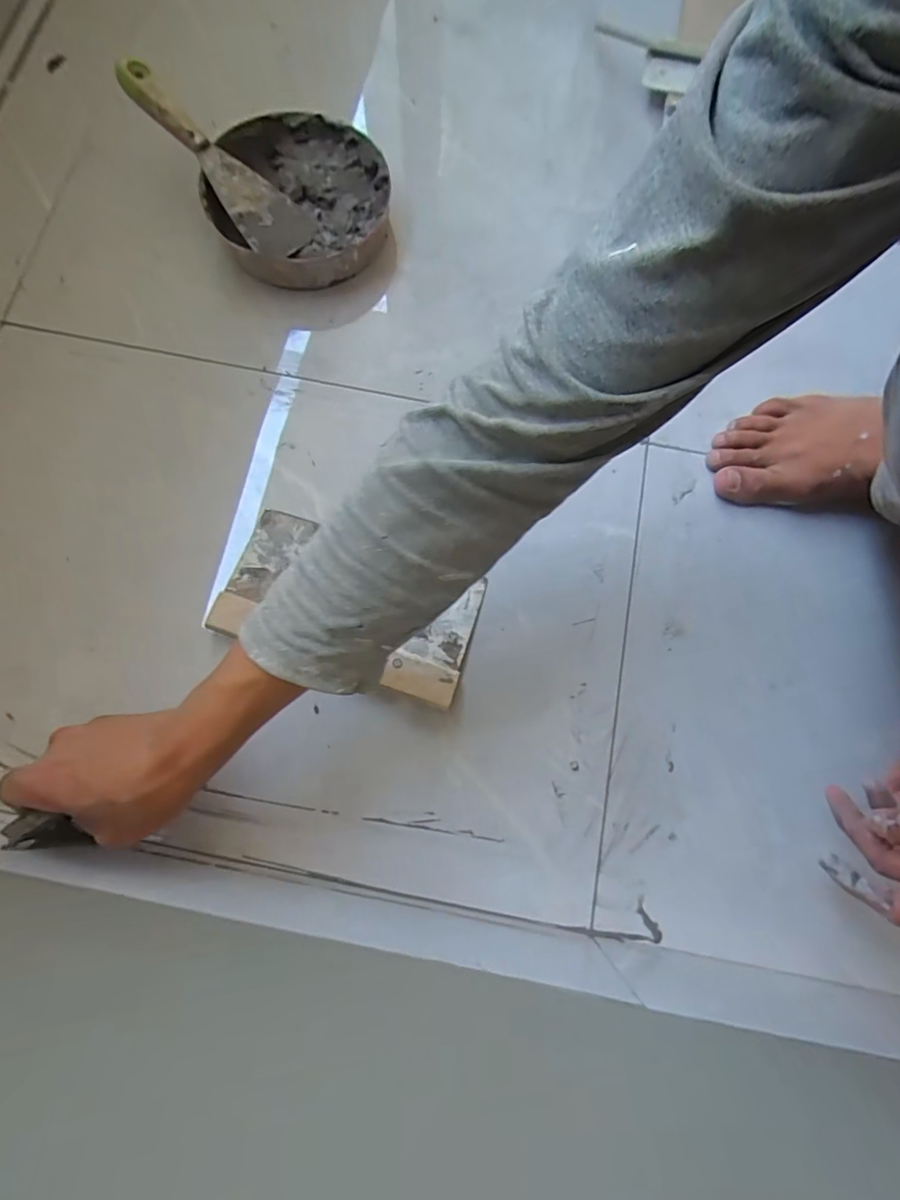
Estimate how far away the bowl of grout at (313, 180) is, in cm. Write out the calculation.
Edge pixels: (199, 195), (390, 195)
Actual span across the view ≈ 18.2 cm
Apparent span = 390 - 199 = 191 px
Focal length ≈ 520 px
Depth = focal length · actual span / apparent span = 520 · 18.2 / 191 = 49.5 cm
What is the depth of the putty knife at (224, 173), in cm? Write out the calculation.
Edge pixels: (115, 63), (309, 242)
Actual span across the view ≈ 24.0 cm
Apparent span = √((309 - 115)² + (242 - 63)²) = 264 px
Depth = focal length · actual span / apparent span = 520 · 24.0 / 264 = 47.3 cm
